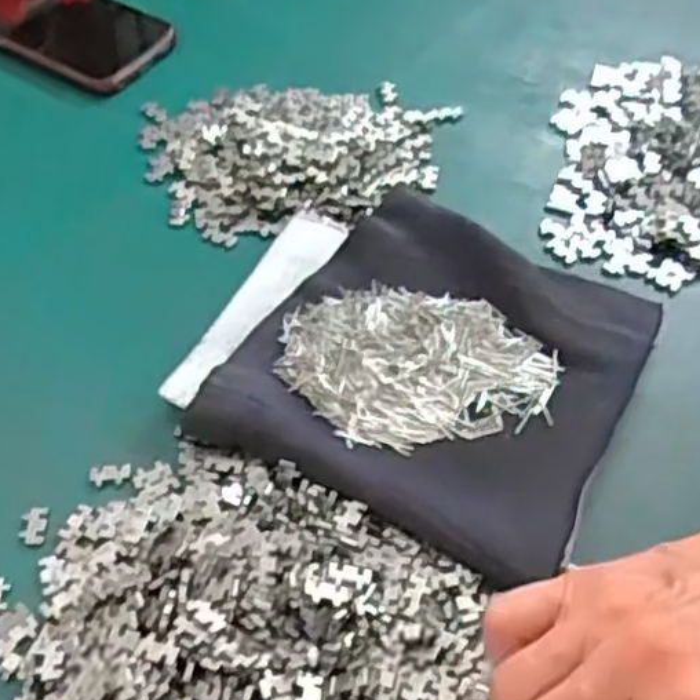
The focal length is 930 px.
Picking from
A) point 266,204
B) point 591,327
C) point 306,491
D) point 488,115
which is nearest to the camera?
point 306,491

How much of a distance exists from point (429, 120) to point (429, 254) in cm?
12.6

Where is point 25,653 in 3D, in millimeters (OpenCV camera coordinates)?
(-132, 124, 367)

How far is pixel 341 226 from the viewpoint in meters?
0.509

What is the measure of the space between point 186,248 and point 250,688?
26.2cm

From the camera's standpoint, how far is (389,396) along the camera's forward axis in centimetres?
43.1

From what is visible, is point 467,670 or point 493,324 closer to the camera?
point 467,670

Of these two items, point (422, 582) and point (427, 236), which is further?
point (427, 236)

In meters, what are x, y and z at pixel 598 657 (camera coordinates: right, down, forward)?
(0.080, 0.099, 0.288)

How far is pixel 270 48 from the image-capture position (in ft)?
2.353

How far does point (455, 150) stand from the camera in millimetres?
560

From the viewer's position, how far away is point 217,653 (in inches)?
13.56

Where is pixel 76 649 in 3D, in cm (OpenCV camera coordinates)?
(-10.8, 11.8, 35.7)

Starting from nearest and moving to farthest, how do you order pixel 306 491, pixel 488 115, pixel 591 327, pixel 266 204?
1. pixel 306 491
2. pixel 591 327
3. pixel 266 204
4. pixel 488 115

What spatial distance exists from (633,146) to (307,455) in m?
0.277

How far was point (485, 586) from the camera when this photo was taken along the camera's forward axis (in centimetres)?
38.7

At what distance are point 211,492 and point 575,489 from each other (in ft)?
0.527

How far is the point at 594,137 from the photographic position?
1.841 feet

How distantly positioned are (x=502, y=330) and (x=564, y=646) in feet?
0.629

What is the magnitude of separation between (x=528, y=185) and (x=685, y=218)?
9.0 centimetres

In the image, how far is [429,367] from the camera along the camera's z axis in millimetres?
441

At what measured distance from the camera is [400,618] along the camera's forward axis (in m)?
0.366

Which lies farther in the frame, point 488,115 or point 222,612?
point 488,115
